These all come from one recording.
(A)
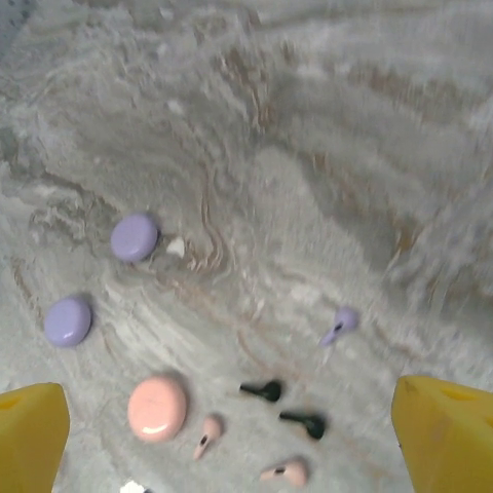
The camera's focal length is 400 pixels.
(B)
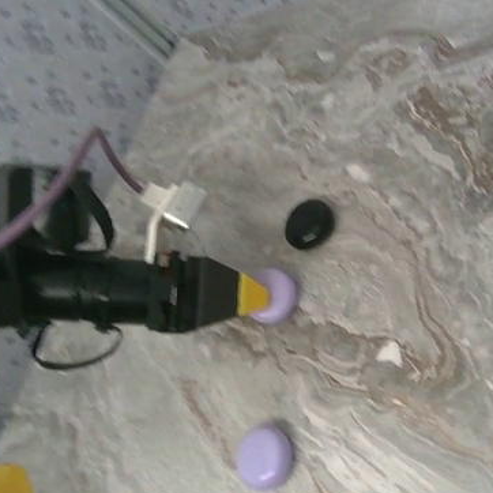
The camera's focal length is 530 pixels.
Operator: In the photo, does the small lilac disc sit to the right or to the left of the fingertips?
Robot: Left.
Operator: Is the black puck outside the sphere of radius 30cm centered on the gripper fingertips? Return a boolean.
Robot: True
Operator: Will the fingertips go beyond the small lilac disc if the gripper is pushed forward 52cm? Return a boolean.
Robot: True
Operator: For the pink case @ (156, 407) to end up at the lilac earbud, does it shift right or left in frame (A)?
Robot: Right.
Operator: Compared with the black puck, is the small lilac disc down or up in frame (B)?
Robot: Down.
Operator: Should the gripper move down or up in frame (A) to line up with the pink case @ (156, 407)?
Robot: Down.
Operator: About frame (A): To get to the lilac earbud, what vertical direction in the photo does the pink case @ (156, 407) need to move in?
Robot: Up.
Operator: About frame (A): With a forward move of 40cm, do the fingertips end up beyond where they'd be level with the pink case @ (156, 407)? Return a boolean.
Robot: True
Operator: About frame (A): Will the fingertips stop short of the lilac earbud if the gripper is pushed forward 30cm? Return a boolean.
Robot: False
